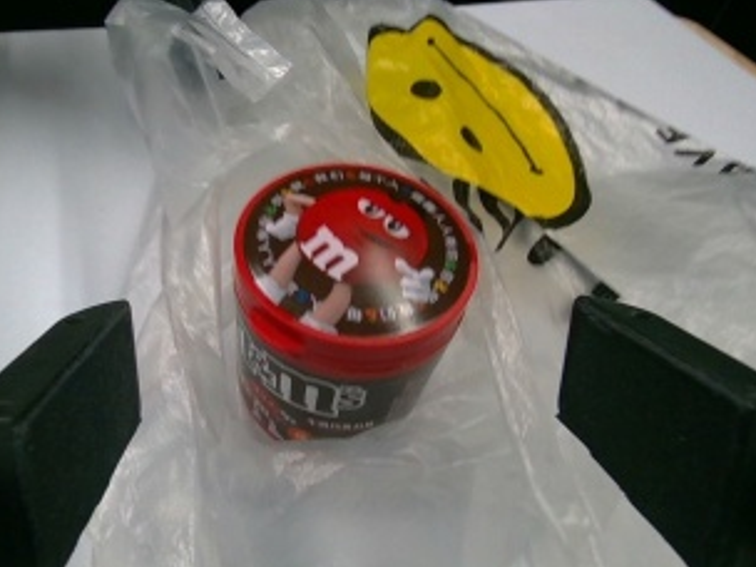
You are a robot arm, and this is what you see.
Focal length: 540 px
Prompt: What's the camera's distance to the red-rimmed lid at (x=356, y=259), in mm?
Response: About 135 millimetres

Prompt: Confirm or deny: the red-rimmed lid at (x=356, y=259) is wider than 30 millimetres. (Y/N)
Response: Y

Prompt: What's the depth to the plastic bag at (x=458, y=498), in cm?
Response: About 17.7 centimetres

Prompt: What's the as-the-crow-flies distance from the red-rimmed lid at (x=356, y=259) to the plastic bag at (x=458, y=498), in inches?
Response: About 3.7 inches

